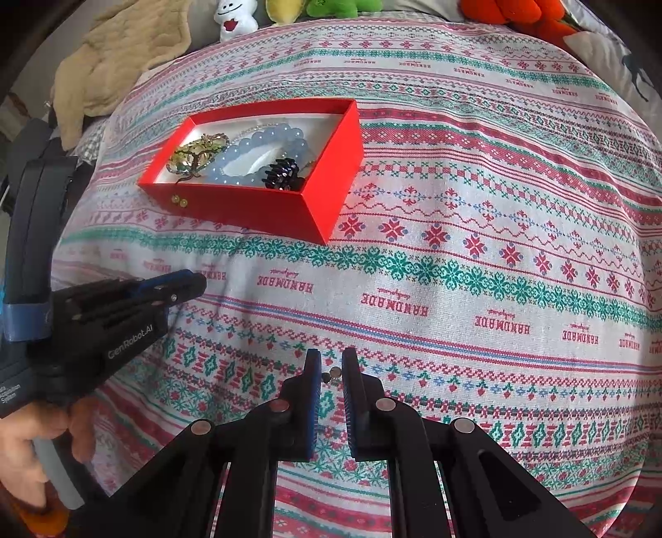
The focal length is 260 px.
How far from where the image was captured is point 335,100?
14.2cm

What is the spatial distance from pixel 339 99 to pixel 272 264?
0.416ft

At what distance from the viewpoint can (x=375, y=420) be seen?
74 mm

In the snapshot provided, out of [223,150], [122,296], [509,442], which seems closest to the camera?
[509,442]

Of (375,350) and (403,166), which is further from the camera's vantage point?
(403,166)

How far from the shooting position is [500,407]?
0.118 metres

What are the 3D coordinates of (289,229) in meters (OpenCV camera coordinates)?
(-0.028, -0.041, 0.164)

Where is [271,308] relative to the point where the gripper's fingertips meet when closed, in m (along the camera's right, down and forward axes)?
(-0.041, -0.025, 0.032)

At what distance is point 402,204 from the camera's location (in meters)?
0.166

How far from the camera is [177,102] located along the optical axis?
0.299 m

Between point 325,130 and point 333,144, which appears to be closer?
point 333,144

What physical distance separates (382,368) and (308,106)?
18.9cm

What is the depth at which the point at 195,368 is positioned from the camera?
158 millimetres

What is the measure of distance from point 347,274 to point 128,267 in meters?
0.219

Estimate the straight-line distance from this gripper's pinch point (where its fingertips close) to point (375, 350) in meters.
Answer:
0.028

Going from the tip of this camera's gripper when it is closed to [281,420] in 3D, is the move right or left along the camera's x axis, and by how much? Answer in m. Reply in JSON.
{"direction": "left", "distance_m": 0.017}

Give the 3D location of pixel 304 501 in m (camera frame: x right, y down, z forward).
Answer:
(-0.017, 0.124, 0.112)

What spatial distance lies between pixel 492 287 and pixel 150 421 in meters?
0.263

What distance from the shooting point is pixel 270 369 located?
0.487 ft

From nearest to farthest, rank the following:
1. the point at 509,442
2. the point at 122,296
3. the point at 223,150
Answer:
the point at 509,442, the point at 122,296, the point at 223,150

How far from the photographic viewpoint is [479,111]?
0.176 metres

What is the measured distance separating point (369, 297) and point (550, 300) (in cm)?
12.7

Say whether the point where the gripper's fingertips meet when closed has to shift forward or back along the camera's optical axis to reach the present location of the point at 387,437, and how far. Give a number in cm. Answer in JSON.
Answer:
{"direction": "back", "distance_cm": 6.0}

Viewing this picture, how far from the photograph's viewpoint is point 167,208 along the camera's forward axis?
0.202 m

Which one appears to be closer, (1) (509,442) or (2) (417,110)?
(1) (509,442)

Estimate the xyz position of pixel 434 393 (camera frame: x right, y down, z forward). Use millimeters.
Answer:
(59, 59, 131)

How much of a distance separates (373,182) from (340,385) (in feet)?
0.467
